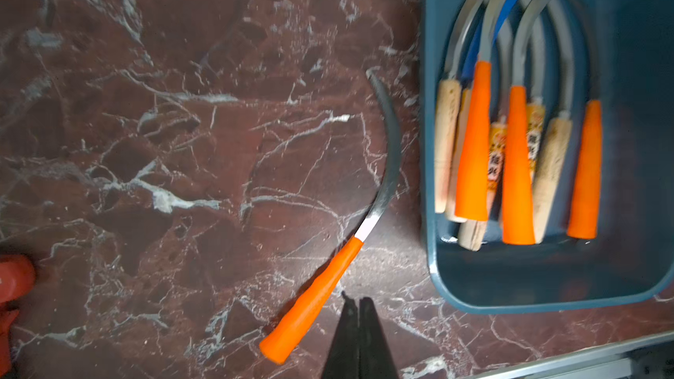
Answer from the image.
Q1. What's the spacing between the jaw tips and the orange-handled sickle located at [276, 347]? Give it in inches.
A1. 9.2 in

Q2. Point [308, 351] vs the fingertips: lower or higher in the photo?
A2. lower

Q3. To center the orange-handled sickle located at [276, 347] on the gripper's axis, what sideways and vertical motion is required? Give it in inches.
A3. left by 3.3 in / down by 7.7 in

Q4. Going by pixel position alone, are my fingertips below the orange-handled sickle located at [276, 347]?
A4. no

